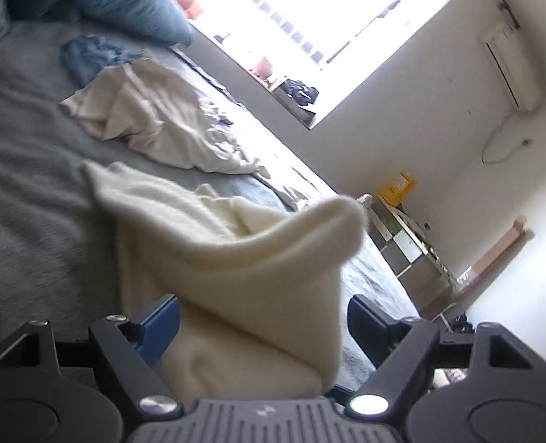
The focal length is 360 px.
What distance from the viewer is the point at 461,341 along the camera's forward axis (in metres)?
0.083

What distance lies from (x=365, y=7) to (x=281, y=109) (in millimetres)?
1335

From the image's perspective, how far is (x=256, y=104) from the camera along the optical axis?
2.292m

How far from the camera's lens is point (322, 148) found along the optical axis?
8.123 ft

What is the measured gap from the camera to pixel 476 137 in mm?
2607

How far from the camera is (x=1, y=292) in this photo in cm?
17.3

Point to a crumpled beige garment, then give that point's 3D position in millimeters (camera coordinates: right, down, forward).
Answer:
(151,120), at (-182, -152, 501)

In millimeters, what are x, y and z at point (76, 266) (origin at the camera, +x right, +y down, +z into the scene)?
(-152, 35, 247)

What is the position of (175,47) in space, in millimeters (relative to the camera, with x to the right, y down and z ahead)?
(-437, -791, 1441)

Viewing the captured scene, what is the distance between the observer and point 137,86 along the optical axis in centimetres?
51.8

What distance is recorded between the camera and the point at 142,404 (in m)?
0.060

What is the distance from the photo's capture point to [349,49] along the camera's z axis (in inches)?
107.96

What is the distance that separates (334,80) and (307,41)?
18.19 inches

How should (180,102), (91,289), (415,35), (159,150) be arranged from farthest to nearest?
(415,35)
(180,102)
(159,150)
(91,289)

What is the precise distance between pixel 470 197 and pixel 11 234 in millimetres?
2912

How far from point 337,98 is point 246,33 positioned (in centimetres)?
95.5

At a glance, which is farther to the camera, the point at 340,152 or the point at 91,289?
the point at 340,152

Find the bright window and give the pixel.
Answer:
[308,0]

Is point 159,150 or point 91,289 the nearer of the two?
point 91,289
